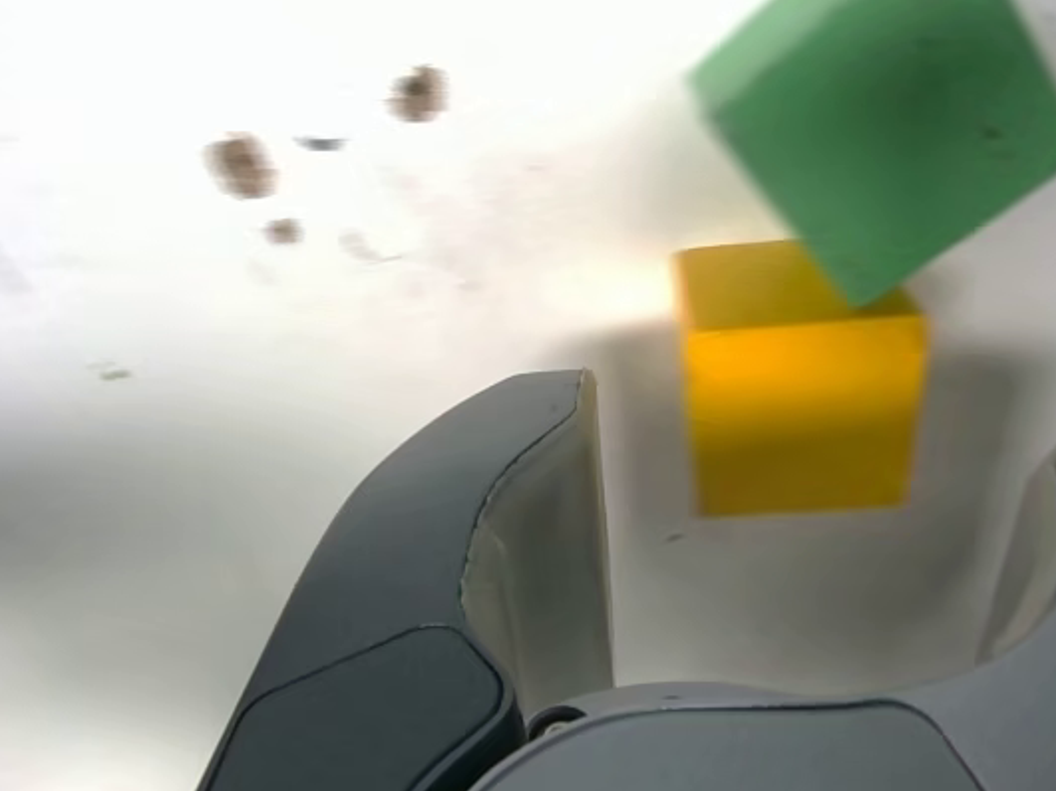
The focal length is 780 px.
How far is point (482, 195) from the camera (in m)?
0.156
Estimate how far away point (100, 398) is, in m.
0.187
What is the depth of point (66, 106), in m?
0.149
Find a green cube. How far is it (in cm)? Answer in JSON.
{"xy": [891, 106], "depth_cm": 10.8}
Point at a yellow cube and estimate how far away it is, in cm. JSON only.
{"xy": [802, 380], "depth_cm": 13.2}
